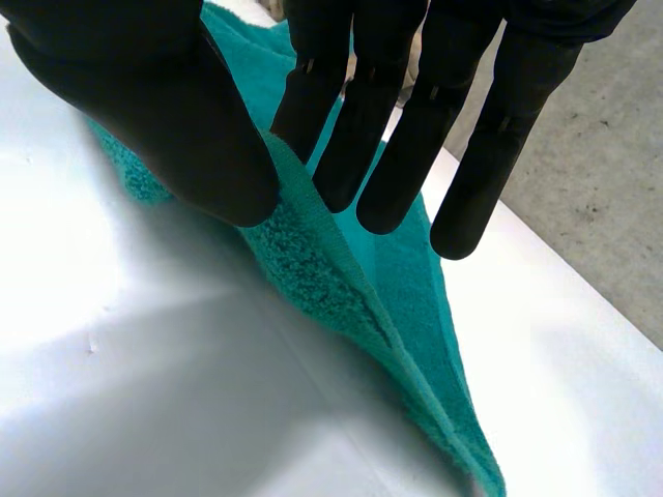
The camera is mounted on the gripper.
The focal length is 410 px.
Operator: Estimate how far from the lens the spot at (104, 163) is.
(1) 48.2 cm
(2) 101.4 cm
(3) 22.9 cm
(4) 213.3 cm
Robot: (3)
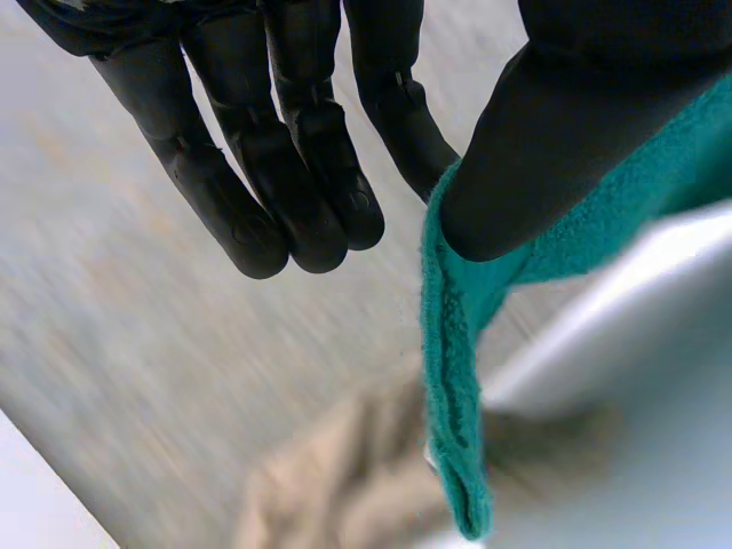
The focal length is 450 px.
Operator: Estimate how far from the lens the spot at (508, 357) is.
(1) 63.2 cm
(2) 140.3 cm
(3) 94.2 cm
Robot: (1)
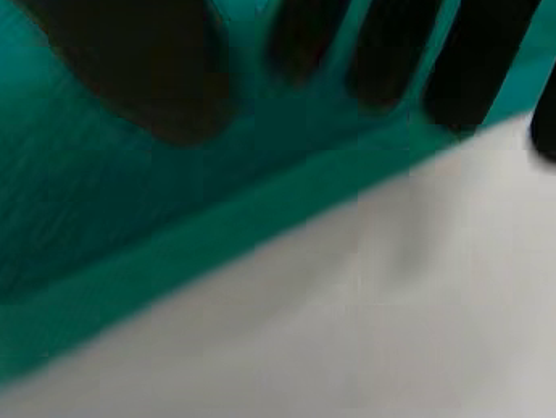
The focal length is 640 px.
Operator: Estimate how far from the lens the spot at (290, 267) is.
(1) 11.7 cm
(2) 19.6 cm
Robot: (2)
